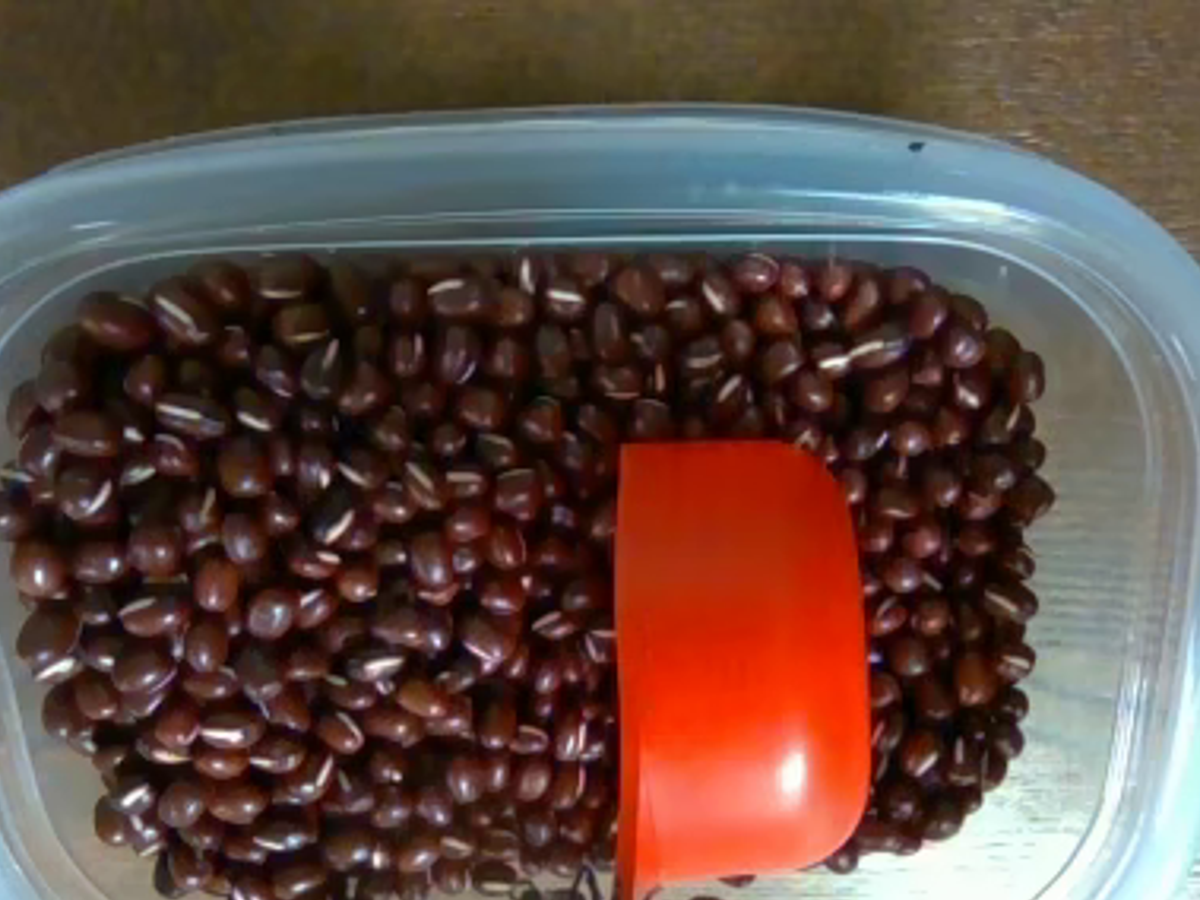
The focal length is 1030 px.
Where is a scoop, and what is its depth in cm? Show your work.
Position in the image: (736, 556)
Opposite edges: (742, 442), (742, 873)
Size in the image = 873 - 442 = 431 px
Physical size ≈ 5.1 cm
Depth = focal length * physical size / size in the image = 1030 * 5.1 / 431 = 12.2 cm
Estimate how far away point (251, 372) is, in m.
0.127
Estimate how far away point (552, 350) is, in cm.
13.0
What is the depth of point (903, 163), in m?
0.103
